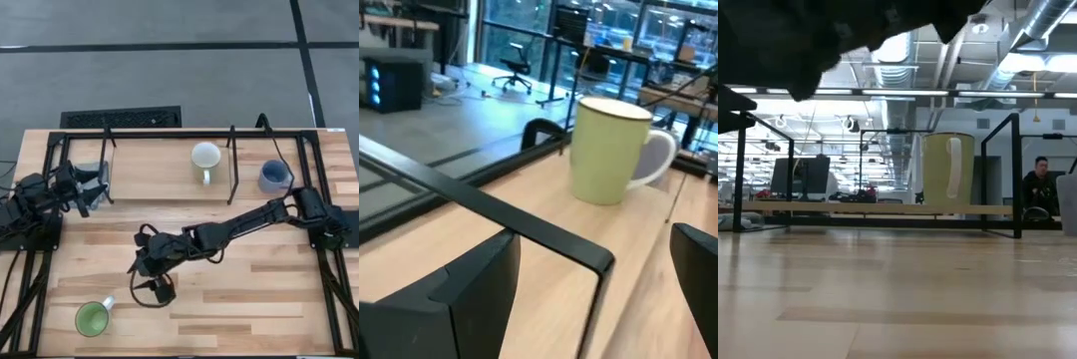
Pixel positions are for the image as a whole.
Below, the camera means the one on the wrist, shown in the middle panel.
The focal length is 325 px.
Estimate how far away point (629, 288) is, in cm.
27.8
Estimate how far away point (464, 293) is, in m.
0.063
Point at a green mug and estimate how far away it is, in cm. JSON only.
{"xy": [611, 149], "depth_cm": 37.0}
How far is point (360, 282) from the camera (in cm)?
22.9
